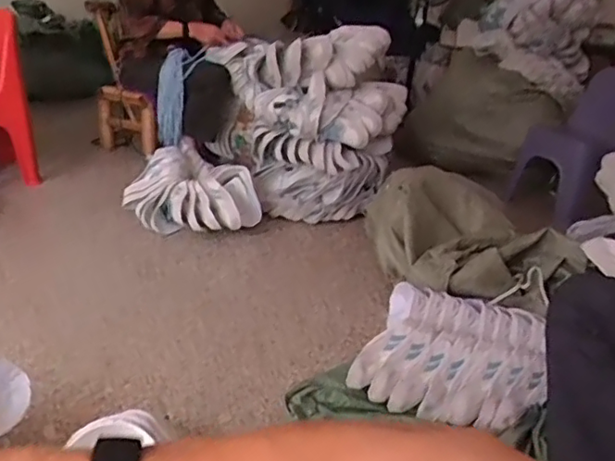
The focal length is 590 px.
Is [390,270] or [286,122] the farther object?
[286,122]

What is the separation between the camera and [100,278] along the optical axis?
4.998 feet

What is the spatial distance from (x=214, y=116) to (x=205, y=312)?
1049 millimetres

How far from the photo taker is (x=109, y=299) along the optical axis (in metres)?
1.44

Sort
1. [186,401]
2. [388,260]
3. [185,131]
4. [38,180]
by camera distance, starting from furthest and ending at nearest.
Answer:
1. [185,131]
2. [38,180]
3. [388,260]
4. [186,401]

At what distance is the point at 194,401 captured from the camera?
3.769ft

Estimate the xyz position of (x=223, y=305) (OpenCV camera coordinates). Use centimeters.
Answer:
(-20.7, 18.5, 147.0)

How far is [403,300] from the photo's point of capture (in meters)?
1.42

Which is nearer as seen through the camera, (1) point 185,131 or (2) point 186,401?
(2) point 186,401

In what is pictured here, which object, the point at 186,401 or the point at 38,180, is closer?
the point at 186,401

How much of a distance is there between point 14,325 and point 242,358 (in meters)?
0.50

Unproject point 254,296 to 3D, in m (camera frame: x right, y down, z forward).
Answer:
(-0.137, 0.170, 1.524)

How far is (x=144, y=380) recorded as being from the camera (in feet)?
3.91

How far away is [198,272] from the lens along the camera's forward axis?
5.271 feet

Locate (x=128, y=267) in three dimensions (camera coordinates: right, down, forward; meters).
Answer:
(-0.482, 0.101, 1.598)

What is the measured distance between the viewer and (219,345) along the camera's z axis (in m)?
1.32

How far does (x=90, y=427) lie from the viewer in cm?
86.9

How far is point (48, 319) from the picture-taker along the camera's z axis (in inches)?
52.45

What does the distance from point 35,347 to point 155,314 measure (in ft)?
0.89

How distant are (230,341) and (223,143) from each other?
1141 millimetres

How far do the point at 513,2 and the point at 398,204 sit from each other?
118.1 centimetres

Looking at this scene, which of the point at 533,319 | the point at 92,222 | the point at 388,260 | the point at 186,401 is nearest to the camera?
the point at 186,401

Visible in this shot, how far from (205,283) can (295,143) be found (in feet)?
1.85
